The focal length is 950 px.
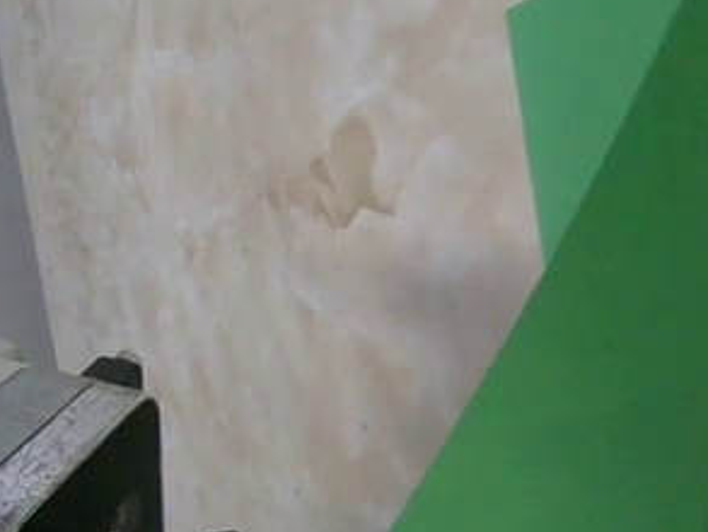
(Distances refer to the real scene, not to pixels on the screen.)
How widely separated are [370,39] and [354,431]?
4.39 inches

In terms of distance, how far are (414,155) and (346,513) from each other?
0.125 m

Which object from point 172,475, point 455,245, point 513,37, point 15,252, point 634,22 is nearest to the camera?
point 634,22

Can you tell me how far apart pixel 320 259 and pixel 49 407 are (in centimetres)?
13.1

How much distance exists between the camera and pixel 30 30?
0.592 meters

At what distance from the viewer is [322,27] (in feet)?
0.818

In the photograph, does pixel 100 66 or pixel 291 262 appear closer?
pixel 291 262

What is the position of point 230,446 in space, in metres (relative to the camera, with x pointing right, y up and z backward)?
(-0.047, -0.071, -0.383)

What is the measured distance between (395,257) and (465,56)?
2.34 inches

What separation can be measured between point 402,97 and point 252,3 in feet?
0.293

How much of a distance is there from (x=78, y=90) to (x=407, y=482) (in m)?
0.331

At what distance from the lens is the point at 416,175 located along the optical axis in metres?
0.219

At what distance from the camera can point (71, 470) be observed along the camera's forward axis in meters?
0.140

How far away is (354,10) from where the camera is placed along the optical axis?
0.233 m

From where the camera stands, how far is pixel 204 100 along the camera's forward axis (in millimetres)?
341

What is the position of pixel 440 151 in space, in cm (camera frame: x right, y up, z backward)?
(1.9, 2.5, -20.8)

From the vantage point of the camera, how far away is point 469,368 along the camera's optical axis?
0.696 feet

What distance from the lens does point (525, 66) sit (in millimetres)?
175

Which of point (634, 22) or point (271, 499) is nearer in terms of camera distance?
point (634, 22)

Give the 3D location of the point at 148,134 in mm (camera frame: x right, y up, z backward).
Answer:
(-83, 54, -410)

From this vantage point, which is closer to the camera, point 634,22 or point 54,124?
point 634,22

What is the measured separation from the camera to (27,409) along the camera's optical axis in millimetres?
152

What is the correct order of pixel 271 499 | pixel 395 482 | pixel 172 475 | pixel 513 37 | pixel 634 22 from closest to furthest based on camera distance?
pixel 634 22 < pixel 513 37 < pixel 395 482 < pixel 271 499 < pixel 172 475
